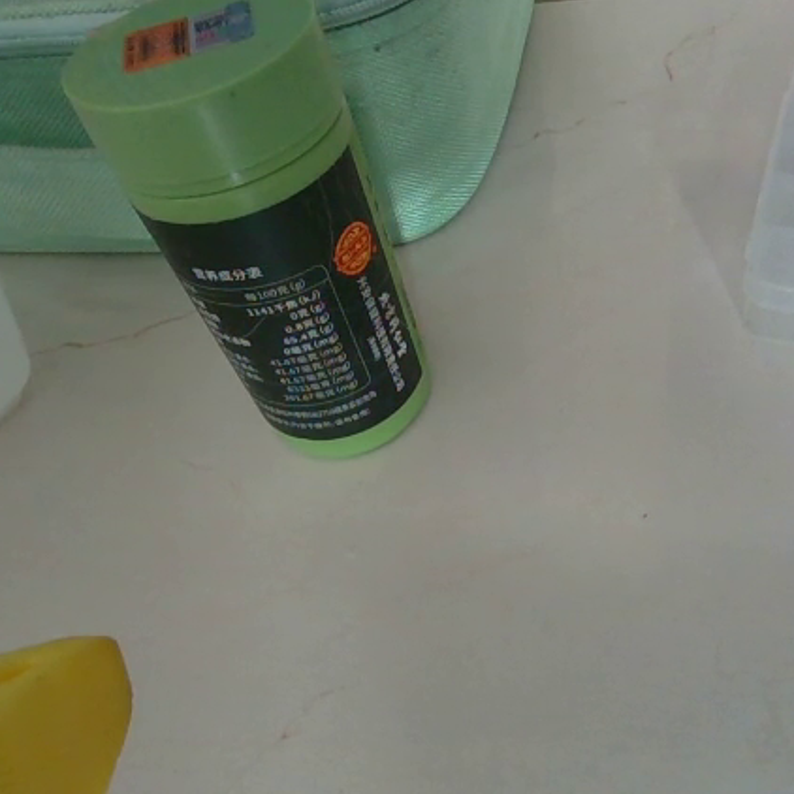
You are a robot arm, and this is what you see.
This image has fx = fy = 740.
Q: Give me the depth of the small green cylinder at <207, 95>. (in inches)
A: 4.9
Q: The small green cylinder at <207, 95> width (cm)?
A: 4.5
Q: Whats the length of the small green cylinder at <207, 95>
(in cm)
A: 11.0
